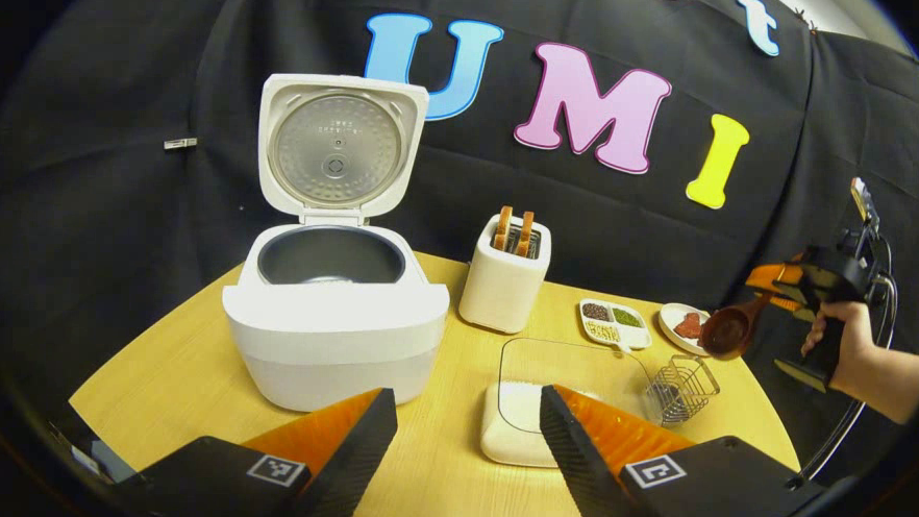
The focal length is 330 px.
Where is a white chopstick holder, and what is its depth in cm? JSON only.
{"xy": [507, 285], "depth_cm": 51.6}
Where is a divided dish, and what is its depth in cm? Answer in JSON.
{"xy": [614, 322], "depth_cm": 62.1}
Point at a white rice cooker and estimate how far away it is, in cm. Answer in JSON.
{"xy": [333, 328], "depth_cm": 24.8}
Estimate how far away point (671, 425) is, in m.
0.364
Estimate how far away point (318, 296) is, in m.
0.264
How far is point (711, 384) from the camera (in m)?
0.447
